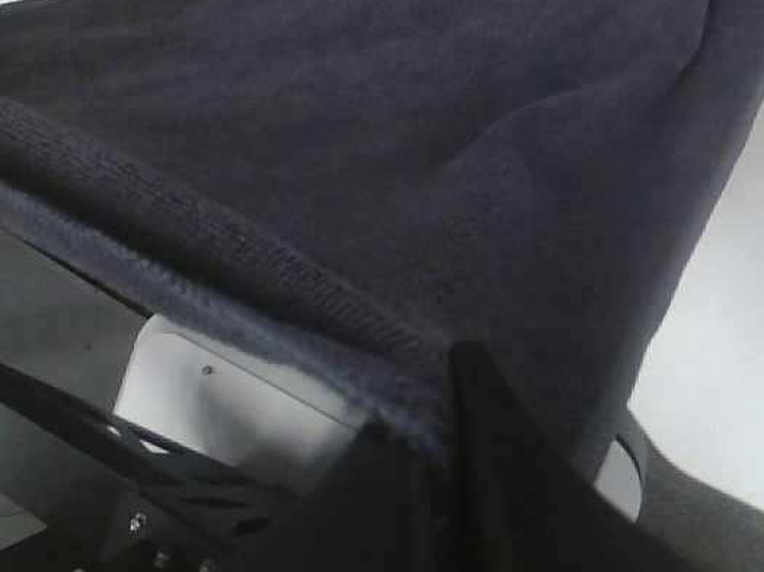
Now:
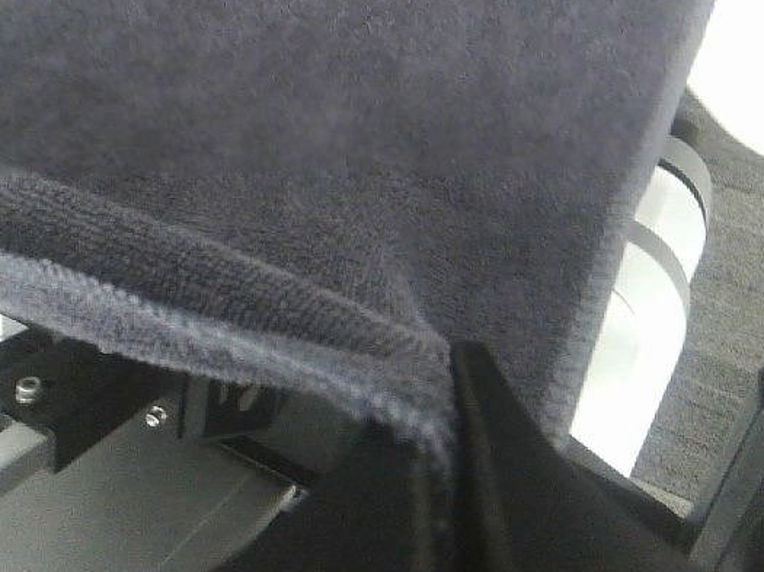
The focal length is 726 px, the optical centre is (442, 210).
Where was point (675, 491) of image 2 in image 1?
out of view
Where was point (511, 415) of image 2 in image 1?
on the gripper
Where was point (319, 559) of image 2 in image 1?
on the gripper
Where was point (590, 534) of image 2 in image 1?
on the gripper
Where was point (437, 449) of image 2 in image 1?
on the gripper
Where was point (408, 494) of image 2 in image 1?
on the gripper
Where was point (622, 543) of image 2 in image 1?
on the gripper
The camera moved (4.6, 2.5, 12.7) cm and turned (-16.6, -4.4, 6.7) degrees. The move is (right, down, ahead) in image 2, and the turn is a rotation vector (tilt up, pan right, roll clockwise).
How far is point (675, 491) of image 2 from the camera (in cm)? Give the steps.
Match in image 1: out of view, so can't triangulate
Depth ≈ 111.9 cm
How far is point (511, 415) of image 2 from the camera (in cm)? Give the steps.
Match in image 1: it moves with the camera, so can't triangulate
Depth ≈ 9.3 cm
